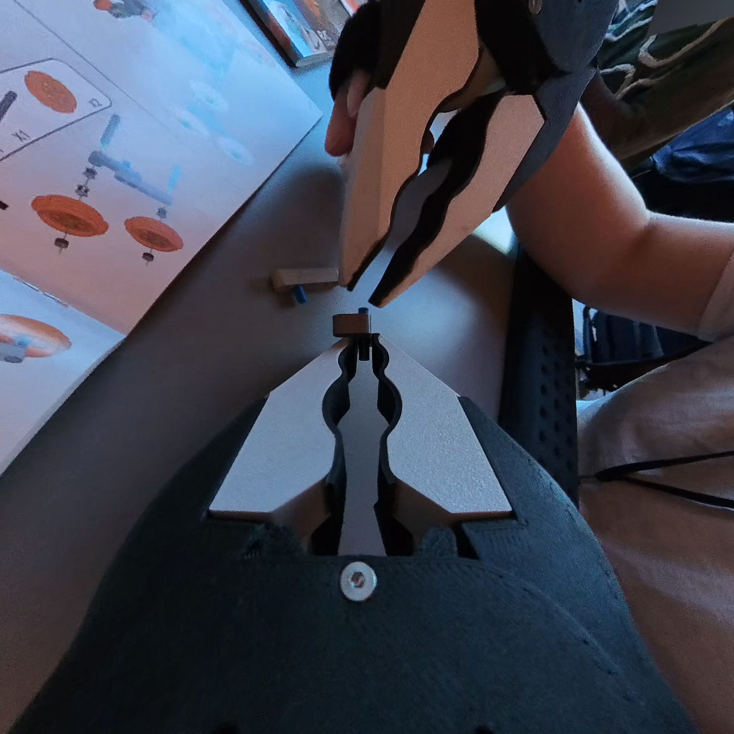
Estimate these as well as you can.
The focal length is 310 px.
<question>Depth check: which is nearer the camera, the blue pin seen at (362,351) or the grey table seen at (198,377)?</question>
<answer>Going with the grey table.</answer>
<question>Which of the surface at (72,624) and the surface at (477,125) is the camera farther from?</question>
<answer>It would be the surface at (477,125).</answer>
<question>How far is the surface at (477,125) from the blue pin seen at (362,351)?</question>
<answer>They're about 10.1 cm apart.</answer>
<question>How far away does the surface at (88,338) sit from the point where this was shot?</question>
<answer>It's roughly 9.2 cm from the lens.</answer>
